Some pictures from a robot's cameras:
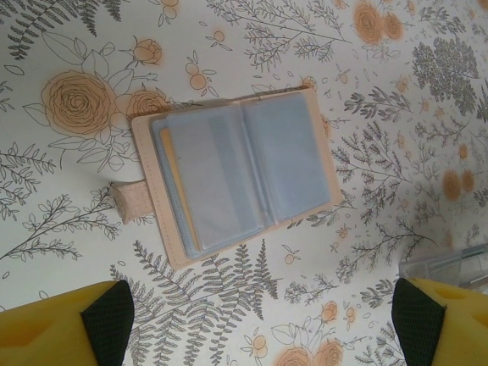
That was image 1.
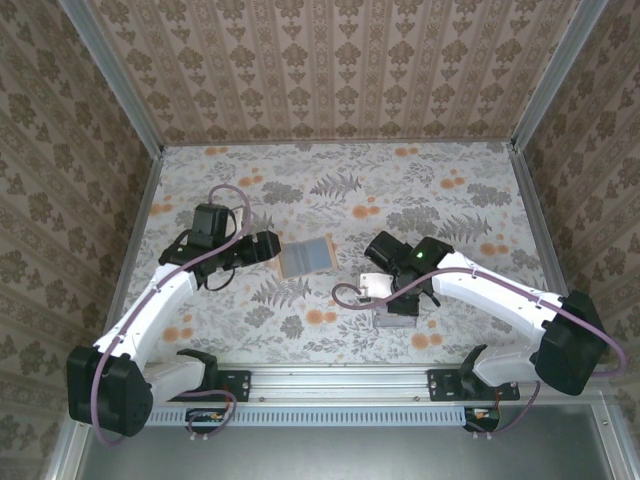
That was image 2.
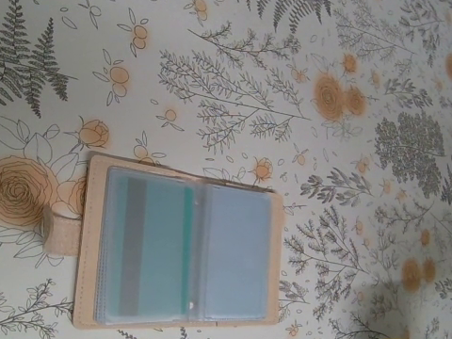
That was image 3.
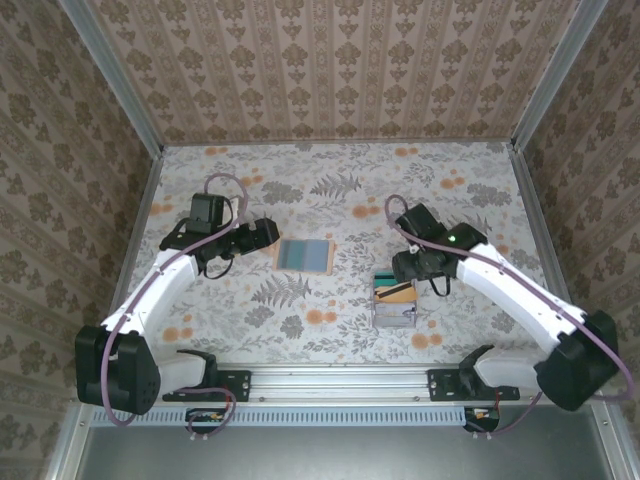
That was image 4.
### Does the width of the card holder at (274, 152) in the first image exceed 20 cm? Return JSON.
{"value": false}

